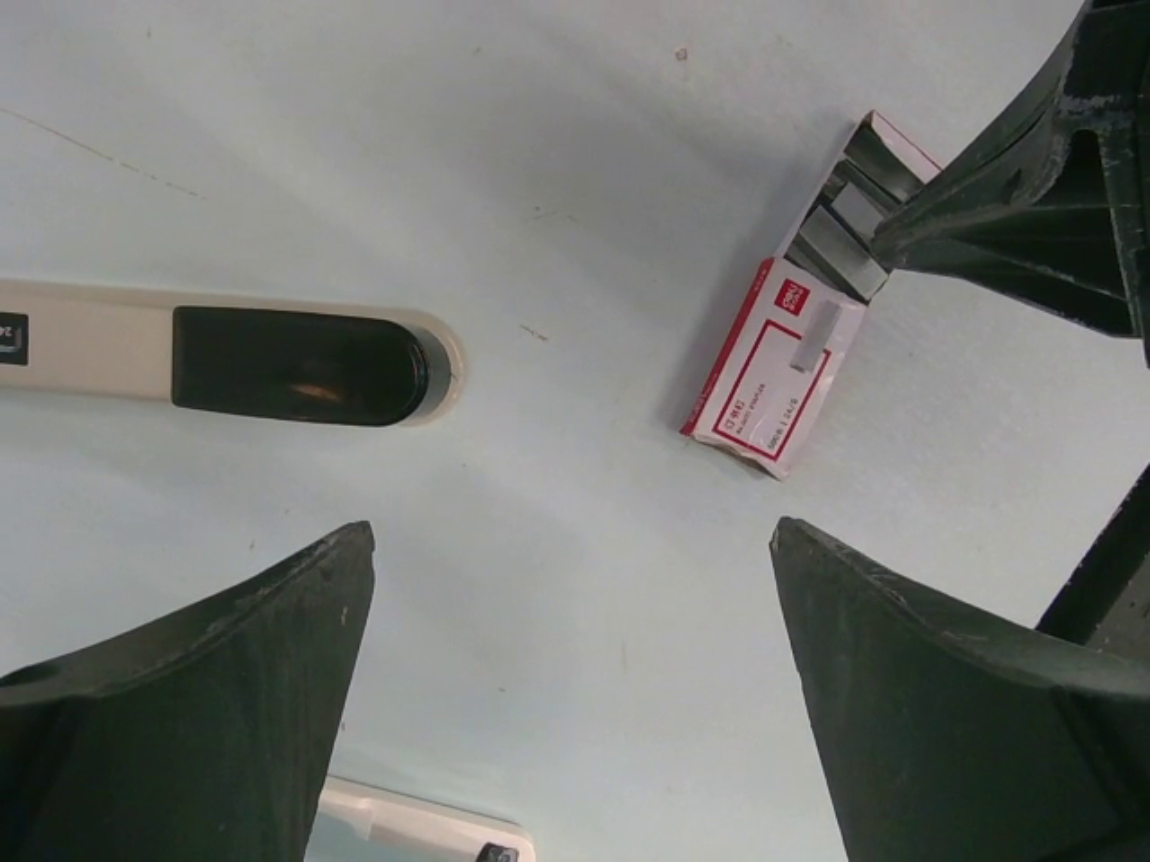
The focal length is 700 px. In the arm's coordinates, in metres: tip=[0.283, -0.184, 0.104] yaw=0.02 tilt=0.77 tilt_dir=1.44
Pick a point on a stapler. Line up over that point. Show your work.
Stapler: pixel (288, 365)
Going straight down, the gripper lands at: (537, 456)
Error right in the picture ≈ -0.064 m
Error up in the picture ≈ 0.032 m
Picture right, in the arm's axes = (cos(yaw), sin(yaw)) = (cos(0.02), sin(0.02)) = (1.000, 0.020)
Picture up, in the arm's axes = (-sin(yaw), cos(yaw)) = (-0.020, 1.000)
Move = error right × picture right + error up × picture up = -0.064 × (1.000, 0.020) + 0.032 × (-0.020, 1.000) = (-0.065, 0.031) m
Target = tip + move = (0.283, -0.184) + (-0.065, 0.031) = (0.218, -0.153) m
Length of the move = √((-0.065)² + 0.031²) = 0.072 m
Already lined up (within 0.02 m)? 0.072 ≥ 0.02, so no
